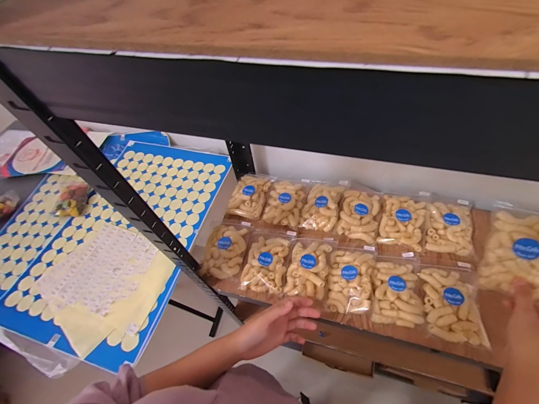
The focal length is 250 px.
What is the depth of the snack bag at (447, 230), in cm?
50.5
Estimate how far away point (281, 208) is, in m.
0.573
